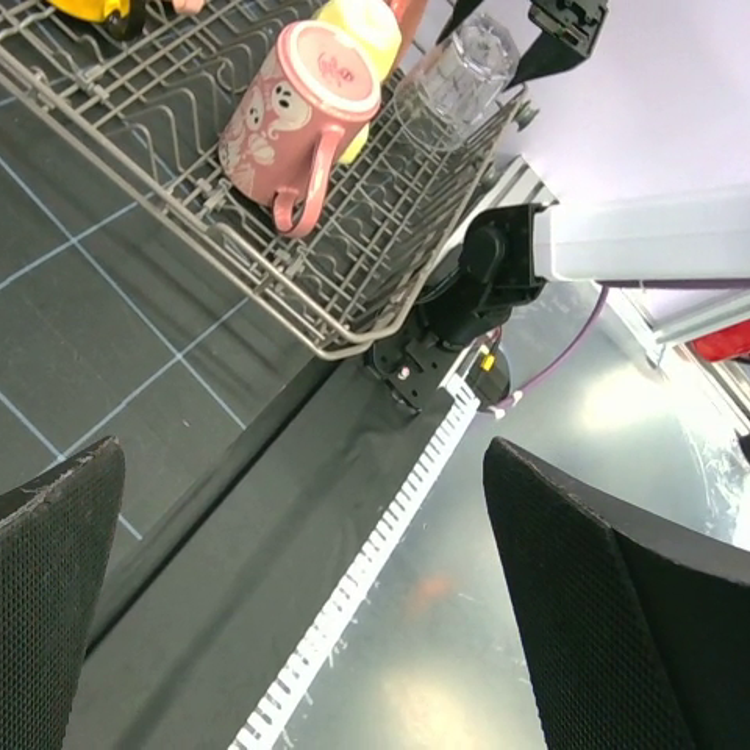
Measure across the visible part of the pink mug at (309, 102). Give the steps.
Real span ≈ 13.8 cm
Edges: (256, 201), (346, 35)
Span in pixels = √((346 − 256)² + (201 − 35)²) = 189 px
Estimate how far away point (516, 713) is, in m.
0.488
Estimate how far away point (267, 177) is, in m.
0.476
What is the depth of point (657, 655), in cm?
7.7
